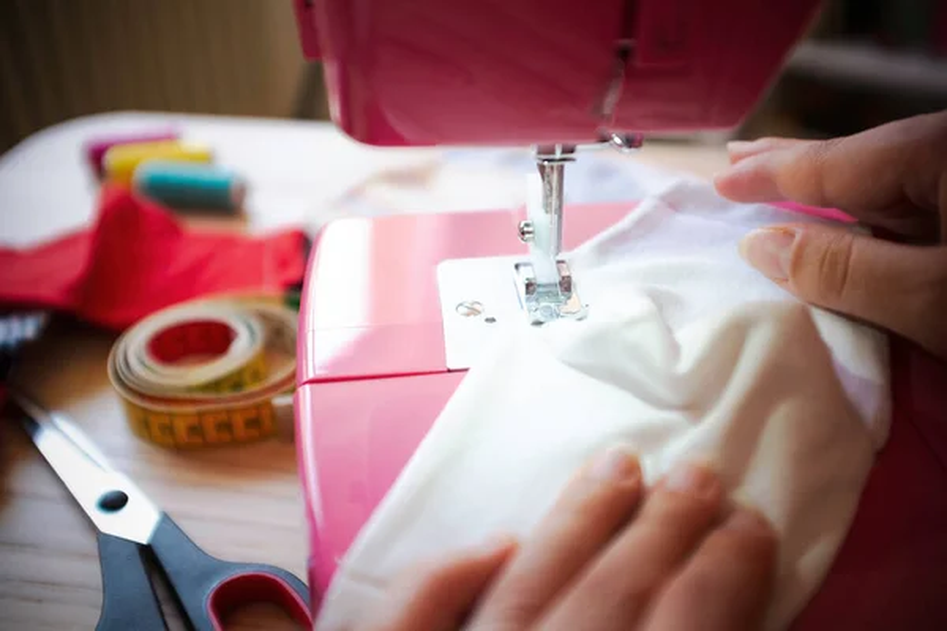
Teleop here, how wide is the teal thread spool near column 190, row 185 so I can set the jaws in millimeters?
-> 19 mm.
Not the length, the width: how wide is the yellow measuring tape?
A. 32 mm B. 58 mm
-> B
What's the camera depth reading for the yellow thread spool near column 150, row 152?
A. 555 mm B. 154 mm C. 292 mm D. 1055 mm
-> A
Distance, the yellow thread spool near column 150, row 152 to the teal thread spool near column 190, row 185?
A. 12 mm B. 22 mm C. 39 mm
-> C
How long is the yellow thread spool near column 150, row 152, measured along its longest visible side?
A. 28 mm B. 46 mm C. 125 mm D. 76 mm
-> B
